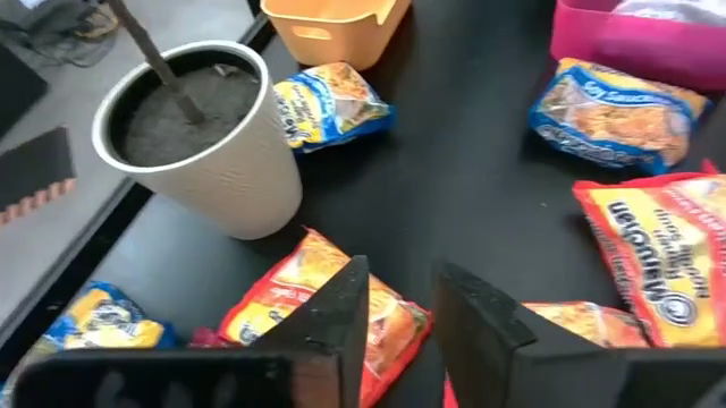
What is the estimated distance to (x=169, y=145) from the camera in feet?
0.89

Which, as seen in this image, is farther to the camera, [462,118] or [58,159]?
[58,159]

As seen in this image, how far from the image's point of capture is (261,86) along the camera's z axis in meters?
0.26

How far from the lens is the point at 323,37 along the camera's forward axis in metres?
0.41

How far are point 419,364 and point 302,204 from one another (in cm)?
18.5

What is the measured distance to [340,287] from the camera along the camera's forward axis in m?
0.08

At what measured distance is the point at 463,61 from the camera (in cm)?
43.1

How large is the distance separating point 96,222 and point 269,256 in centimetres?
19.6

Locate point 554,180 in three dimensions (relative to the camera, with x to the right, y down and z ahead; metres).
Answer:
(0.171, -0.025, 0.334)

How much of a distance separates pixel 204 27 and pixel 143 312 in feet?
7.65

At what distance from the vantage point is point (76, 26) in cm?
246.9

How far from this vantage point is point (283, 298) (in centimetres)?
27.9

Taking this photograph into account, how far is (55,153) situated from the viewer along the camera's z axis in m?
1.88

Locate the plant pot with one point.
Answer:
(200, 143)

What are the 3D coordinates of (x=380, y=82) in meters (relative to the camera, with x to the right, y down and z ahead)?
(0.017, -0.150, 0.438)

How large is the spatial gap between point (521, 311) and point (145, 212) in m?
0.43

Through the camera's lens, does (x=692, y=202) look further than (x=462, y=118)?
No

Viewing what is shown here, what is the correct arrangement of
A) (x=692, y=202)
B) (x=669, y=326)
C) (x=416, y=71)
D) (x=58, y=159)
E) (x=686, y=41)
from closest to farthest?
(x=669, y=326)
(x=692, y=202)
(x=686, y=41)
(x=416, y=71)
(x=58, y=159)
